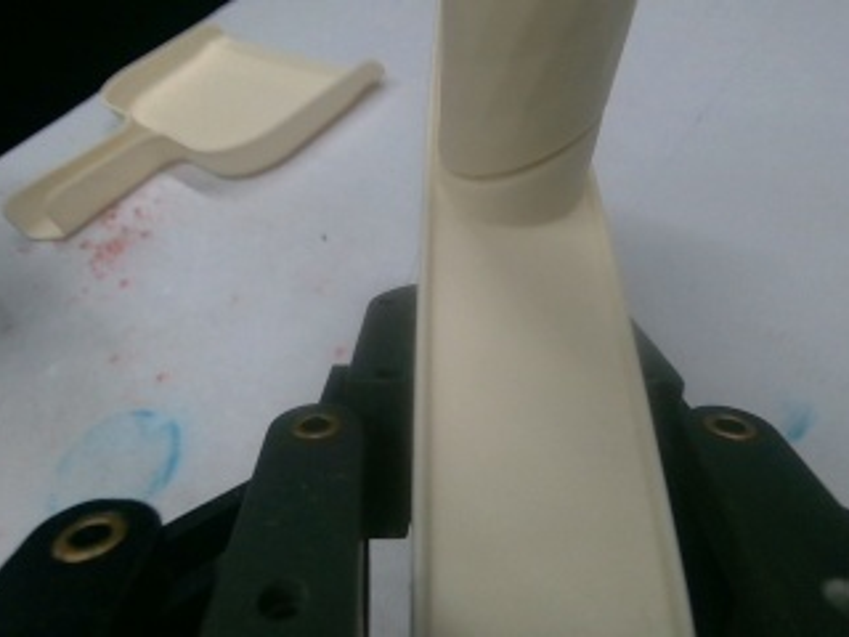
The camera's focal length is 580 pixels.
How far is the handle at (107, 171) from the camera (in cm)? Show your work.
True size ≈ 8.7 cm
Edges: (19, 230), (160, 136)
Size in the image = √((160 − 19)² + (230 − 136)²) = 169 px
Distance = focal length × true size ÷ size in the image = 580 × 8.7 ÷ 169 = 29.9 cm
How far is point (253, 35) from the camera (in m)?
0.41
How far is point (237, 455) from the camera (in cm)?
18.6
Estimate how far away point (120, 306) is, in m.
0.25
